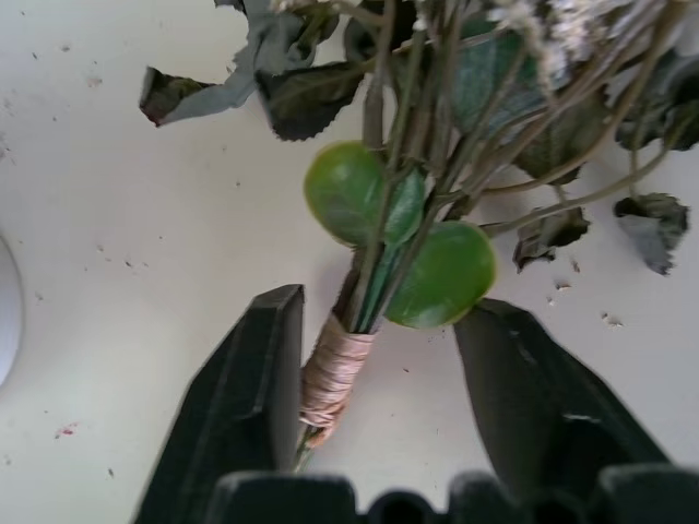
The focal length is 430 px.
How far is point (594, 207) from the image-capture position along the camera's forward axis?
113 millimetres

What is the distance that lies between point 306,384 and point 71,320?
0.079 m

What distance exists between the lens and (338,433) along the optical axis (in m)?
0.115

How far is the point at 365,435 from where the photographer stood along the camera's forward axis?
4.49 inches

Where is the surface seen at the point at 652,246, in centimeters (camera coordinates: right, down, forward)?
(8.0, -0.4, 11.1)

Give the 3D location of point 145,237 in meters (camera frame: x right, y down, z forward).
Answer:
(-0.058, -0.007, 0.124)

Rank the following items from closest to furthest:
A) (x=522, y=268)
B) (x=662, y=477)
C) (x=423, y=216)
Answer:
(x=662, y=477) → (x=423, y=216) → (x=522, y=268)

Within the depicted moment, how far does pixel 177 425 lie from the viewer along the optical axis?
0.062 m

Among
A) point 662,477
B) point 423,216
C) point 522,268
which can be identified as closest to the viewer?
point 662,477

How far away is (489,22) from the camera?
71 millimetres

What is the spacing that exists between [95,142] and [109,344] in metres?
0.060

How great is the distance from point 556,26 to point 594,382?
5.9 cm

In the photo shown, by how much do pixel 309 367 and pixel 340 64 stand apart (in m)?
0.067

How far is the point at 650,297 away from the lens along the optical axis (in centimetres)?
11.4

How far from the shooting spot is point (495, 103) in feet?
0.246

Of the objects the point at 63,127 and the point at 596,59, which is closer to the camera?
the point at 596,59

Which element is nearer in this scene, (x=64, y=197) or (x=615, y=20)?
(x=615, y=20)

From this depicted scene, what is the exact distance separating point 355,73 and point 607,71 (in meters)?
0.046

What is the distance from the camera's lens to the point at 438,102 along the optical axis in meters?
0.077

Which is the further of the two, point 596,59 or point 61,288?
point 61,288

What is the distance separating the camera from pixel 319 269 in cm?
11.3

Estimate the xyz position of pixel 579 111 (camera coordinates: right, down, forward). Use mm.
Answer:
(47, -30, 86)

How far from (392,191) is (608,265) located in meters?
0.070
